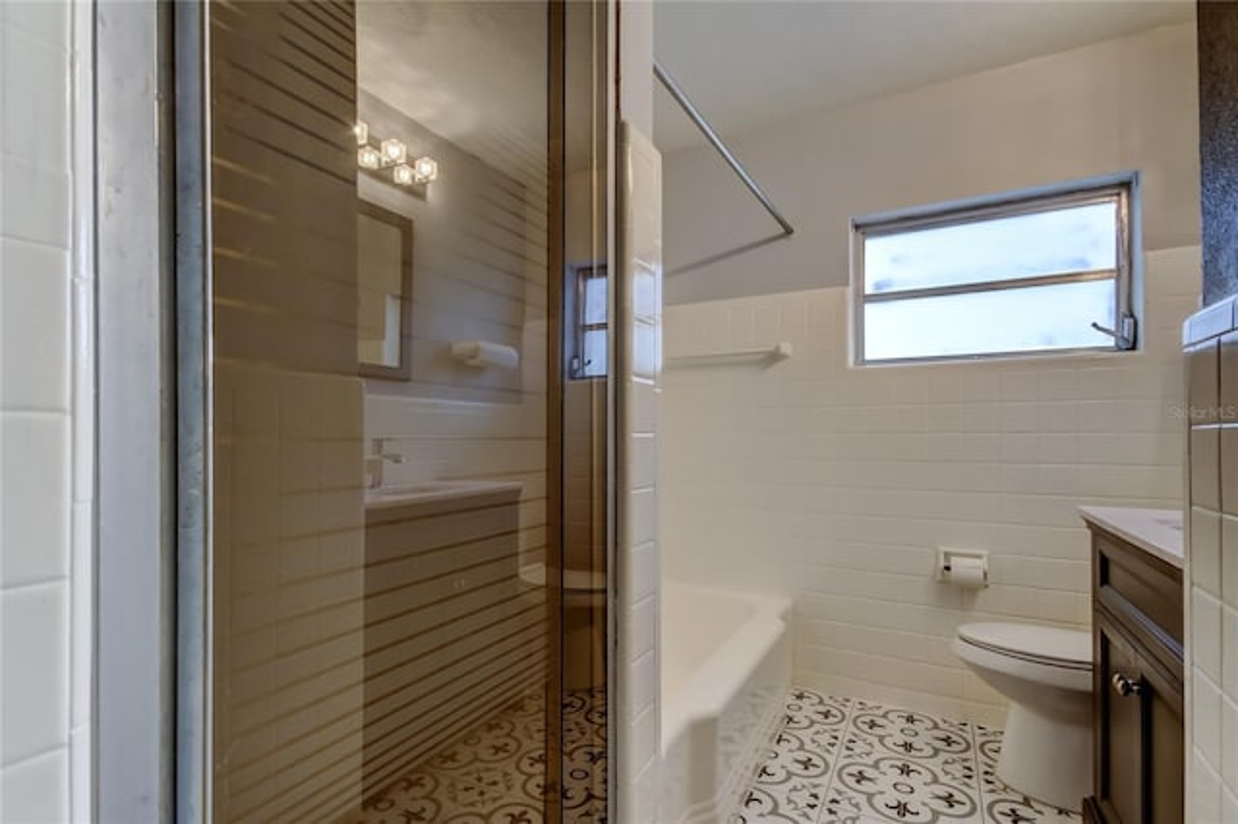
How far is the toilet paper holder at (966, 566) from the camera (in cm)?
214.1
